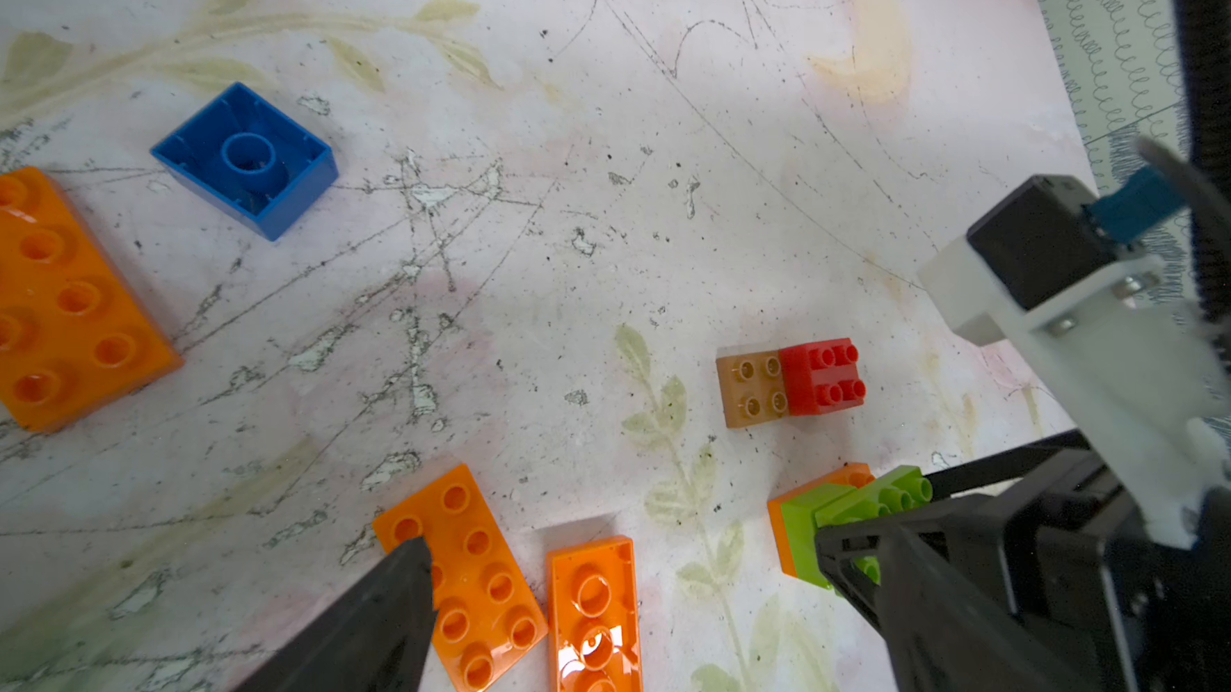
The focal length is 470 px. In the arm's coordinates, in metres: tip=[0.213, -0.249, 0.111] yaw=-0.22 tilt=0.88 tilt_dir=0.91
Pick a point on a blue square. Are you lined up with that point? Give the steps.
Blue square: pixel (243, 156)
Spot straight below the gripper: (540, 515)
Error right in the image ~ -0.107 m
Error up in the image ~ 0.107 m
Image right, in the arm's axes = (cos(yaw), sin(yaw)) = (cos(-0.22), sin(-0.22)) = (0.976, -0.218)
Image up, in the arm's axes = (-sin(yaw), cos(yaw)) = (0.218, 0.976)
Move = error right * image right + error up * image up = -0.107 * (0.976, -0.218) + 0.107 * (0.218, 0.976) = (-0.081, 0.128) m
New position = tip + move = (0.213, -0.249) + (-0.081, 0.128) = (0.132, -0.121) m
Distance to move = sqrt((-0.081)**2 + 0.128**2) = 0.151 m
Lined up (within 0.02 m)? 0.151 >= 0.02, so no
